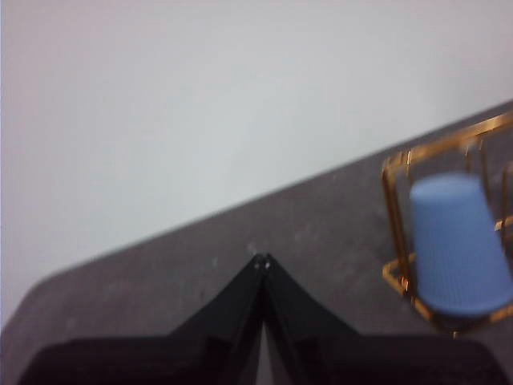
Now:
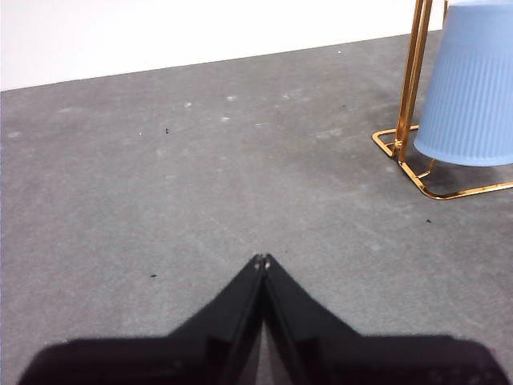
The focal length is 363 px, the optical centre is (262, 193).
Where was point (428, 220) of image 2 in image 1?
hidden
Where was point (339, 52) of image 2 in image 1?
[334, 178]
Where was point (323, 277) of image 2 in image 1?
out of view
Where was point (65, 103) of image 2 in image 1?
[109, 279]
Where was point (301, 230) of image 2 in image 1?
out of view
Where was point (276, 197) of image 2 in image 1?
hidden
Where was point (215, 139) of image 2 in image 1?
hidden
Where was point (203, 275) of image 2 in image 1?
out of view
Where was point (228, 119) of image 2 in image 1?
hidden
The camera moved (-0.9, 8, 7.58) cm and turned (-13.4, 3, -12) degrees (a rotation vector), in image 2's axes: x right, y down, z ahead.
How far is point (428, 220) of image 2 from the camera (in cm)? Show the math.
In image 1: hidden, so can't triangulate
Depth by eye ≈ 29.5 cm
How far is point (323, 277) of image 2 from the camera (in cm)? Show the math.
In image 1: out of view, so can't triangulate
Depth by eye ≈ 25.7 cm
